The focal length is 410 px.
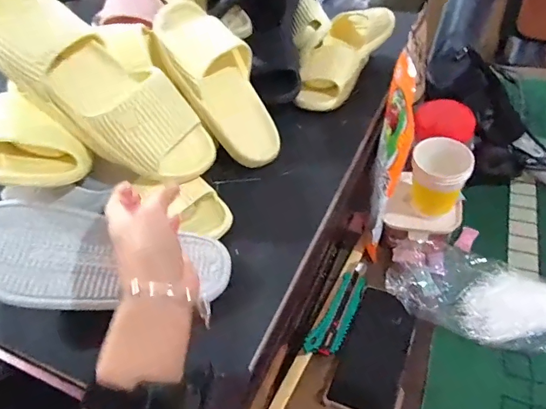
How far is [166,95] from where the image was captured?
48.9cm

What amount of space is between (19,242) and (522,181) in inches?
28.24

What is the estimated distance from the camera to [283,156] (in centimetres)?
59.9

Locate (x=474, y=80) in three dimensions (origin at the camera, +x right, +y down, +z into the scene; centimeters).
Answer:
(36.4, -22.3, 72.1)

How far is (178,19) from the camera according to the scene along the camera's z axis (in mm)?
602

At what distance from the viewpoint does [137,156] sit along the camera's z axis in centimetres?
48.2

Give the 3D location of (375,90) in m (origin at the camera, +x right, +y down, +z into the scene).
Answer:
(0.183, -0.203, 0.725)

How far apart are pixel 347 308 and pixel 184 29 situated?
1.459ft

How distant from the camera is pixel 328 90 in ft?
2.231

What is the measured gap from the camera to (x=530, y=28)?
133.3cm

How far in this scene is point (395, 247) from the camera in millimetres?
582

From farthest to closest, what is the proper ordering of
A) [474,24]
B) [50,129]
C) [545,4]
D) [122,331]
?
[474,24] → [545,4] → [50,129] → [122,331]

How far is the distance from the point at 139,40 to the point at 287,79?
0.747 ft

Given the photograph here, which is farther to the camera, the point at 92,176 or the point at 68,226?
the point at 92,176

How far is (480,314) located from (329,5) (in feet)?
3.752

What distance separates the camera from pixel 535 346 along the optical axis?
0.460m

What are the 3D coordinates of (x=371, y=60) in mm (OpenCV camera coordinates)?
(192, -280, 792)

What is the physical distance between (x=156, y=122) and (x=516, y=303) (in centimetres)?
48.4

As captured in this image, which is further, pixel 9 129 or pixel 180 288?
pixel 9 129

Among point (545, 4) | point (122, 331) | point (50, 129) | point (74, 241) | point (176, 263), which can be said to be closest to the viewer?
point (122, 331)

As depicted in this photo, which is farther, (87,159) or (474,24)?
(474,24)

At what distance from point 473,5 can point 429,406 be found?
1.385m

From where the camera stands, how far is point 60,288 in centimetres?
42.7
